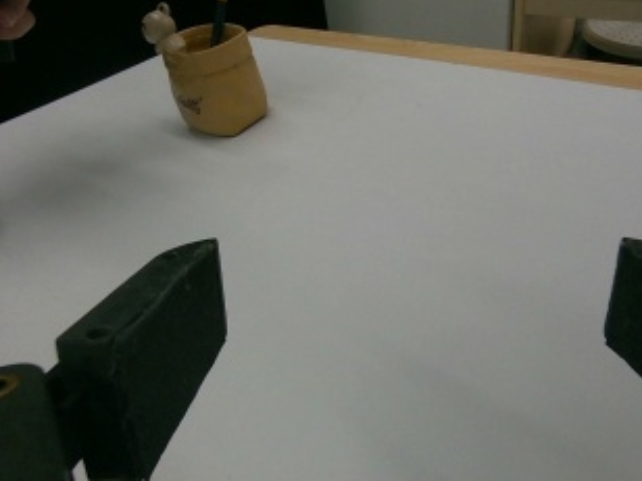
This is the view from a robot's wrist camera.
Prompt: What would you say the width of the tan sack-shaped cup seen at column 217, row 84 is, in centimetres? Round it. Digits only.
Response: 7

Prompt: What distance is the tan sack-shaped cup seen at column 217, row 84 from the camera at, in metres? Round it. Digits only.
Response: 0.37

